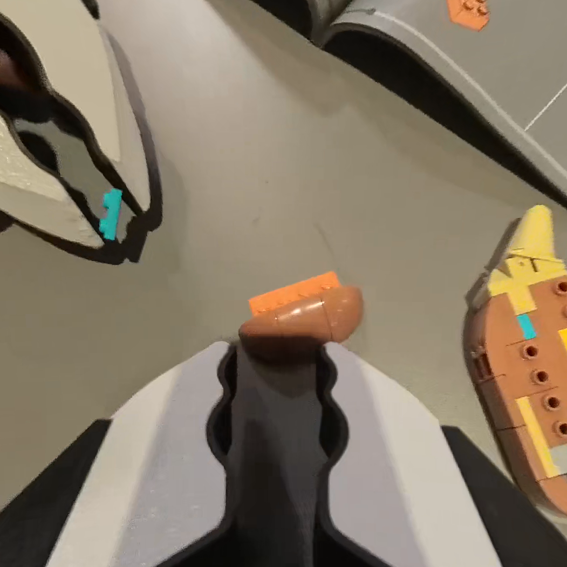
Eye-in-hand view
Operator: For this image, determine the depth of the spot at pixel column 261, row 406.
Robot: Roughly 0.151 meters
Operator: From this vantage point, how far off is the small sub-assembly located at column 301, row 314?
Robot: Roughly 0.147 meters
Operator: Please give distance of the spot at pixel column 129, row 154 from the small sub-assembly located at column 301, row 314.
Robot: Roughly 0.079 meters
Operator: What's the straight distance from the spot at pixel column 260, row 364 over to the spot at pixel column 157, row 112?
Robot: Roughly 0.120 meters
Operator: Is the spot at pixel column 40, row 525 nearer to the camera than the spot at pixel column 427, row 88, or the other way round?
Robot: The spot at pixel column 40, row 525
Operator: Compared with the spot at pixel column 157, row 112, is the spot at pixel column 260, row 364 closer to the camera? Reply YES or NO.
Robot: YES
